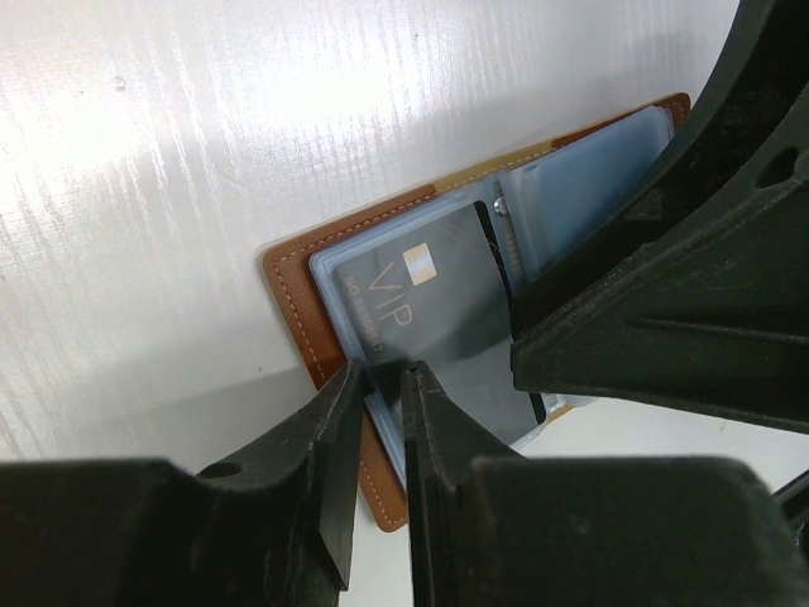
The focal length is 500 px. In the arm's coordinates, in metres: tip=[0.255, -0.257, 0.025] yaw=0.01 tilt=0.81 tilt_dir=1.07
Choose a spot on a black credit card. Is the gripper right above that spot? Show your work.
Black credit card: at (436, 310)
Going straight down, the gripper lands at: (380, 367)
Offset right in the picture: about 0.018 m
Offset up in the picture: about 0.017 m
Picture right, in the arm's axes = (cos(yaw), sin(yaw)) = (cos(0.01), sin(0.01)) = (1.000, 0.010)
Picture up, in the arm's axes = (-sin(yaw), cos(yaw)) = (-0.010, 1.000)
Move = offset right * picture right + offset up * picture up = 0.018 * (1.000, 0.010) + 0.017 * (-0.010, 1.000) = (0.018, 0.017) m
New position = tip + move = (0.255, -0.257) + (0.018, 0.017) = (0.273, -0.240) m
Distance to move = sqrt(0.018^2 + 0.017^2) = 0.025 m
Lined up (within 0.02 m)? 0.025 >= 0.02, so no
